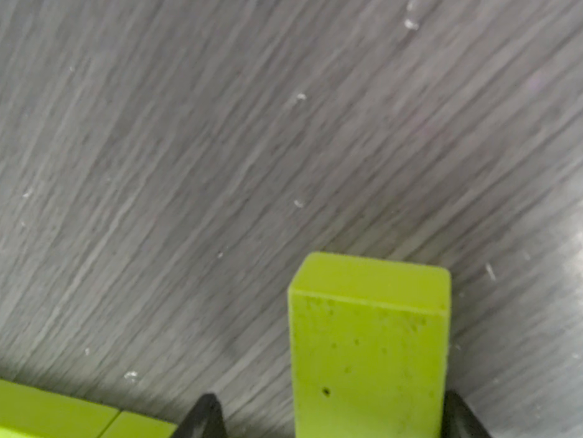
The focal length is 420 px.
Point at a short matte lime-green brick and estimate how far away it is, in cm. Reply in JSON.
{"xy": [368, 309], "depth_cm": 7.1}
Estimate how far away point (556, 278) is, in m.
0.078
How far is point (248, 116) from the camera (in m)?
0.085
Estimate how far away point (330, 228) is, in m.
0.088
